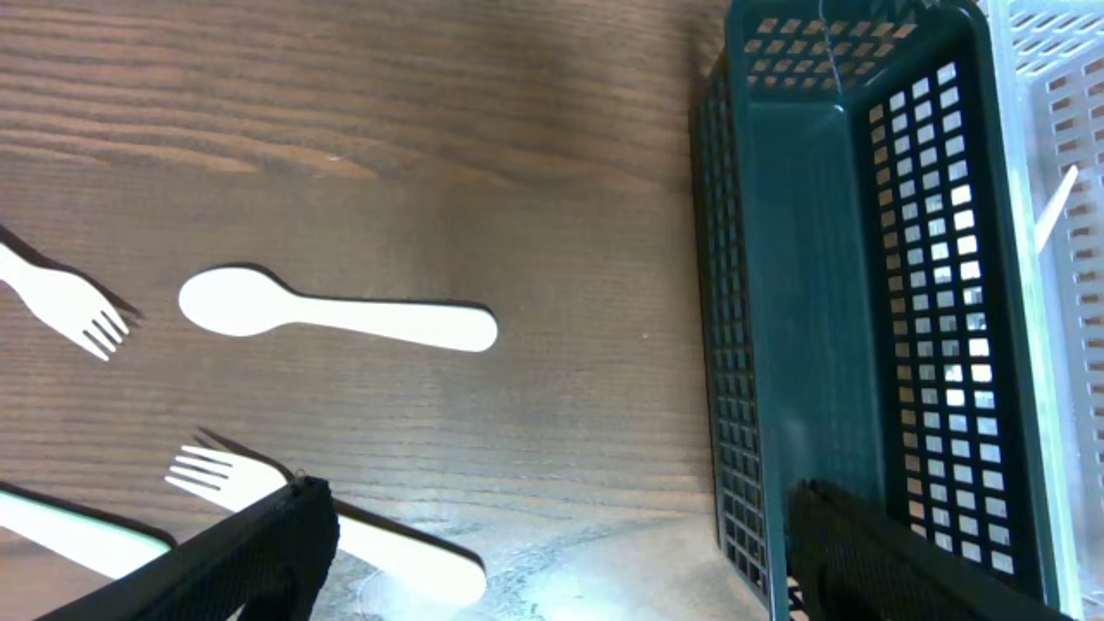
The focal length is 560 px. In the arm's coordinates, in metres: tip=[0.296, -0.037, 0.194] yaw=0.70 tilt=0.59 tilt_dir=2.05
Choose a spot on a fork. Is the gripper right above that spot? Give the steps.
Fork: pixel (62, 299)
Spot straight below the gripper: (497, 419)
Gap right in the picture ≈ -0.215 m
Gap up in the picture ≈ 0.057 m
Picture right, in the arm's axes = (cos(yaw), sin(yaw)) = (cos(0.70), sin(0.70)) = (0.765, 0.644)
Picture up, in the arm's axes = (-sin(yaw), cos(yaw)) = (-0.644, 0.765)
Move = gap right · picture right + gap up · picture up = -0.215 · (0.765, 0.644) + 0.057 · (-0.644, 0.765) = (-0.201, -0.095) m
Target = tip + move = (0.296, -0.037) + (-0.201, -0.095) = (0.095, -0.132) m
Distance to move = √((-0.201)² + (-0.095)²) = 0.222 m
Lined up (within 0.02 m)? 0.222 ≥ 0.02, so no
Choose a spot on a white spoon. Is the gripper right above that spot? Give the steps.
White spoon: pixel (235, 302)
Spot straight below the gripper: (497, 419)
Gap right in the picture ≈ -0.136 m
Gap up in the picture ≈ 0.058 m
Picture right, in the arm's axes = (cos(yaw), sin(yaw)) = (cos(0.70), sin(0.70)) = (0.765, 0.644)
Picture up, in the arm's axes = (-sin(yaw), cos(yaw)) = (-0.644, 0.765)
Move = gap right · picture right + gap up · picture up = -0.136 · (0.765, 0.644) + 0.058 · (-0.644, 0.765) = (-0.141, -0.043) m
Target = tip + move = (0.296, -0.037) + (-0.141, -0.043) = (0.155, -0.080) m
Distance to move = √((-0.141)² + (-0.043)²) = 0.147 m
Lined up (within 0.02 m)? 0.147 ≥ 0.02, so no
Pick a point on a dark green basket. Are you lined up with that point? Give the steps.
Dark green basket: pixel (871, 399)
Spot straight below the gripper: (497, 419)
Gap right in the picture ≈ 0.215 m
Gap up in the picture ≈ 0.011 m
Picture right, in the arm's axes = (cos(yaw), sin(yaw)) = (cos(0.70), sin(0.70)) = (0.765, 0.644)
Picture up, in the arm's axes = (-sin(yaw), cos(yaw)) = (-0.644, 0.765)
Move = gap right · picture right + gap up · picture up = 0.215 · (0.765, 0.644) + 0.011 · (-0.644, 0.765) = (0.157, 0.147) m
Target = tip + move = (0.296, -0.037) + (0.157, 0.147) = (0.453, 0.110) m
Distance to move = √(0.157² + 0.147²) = 0.215 m
Lined up (within 0.02 m)? 0.215 ≥ 0.02, so no
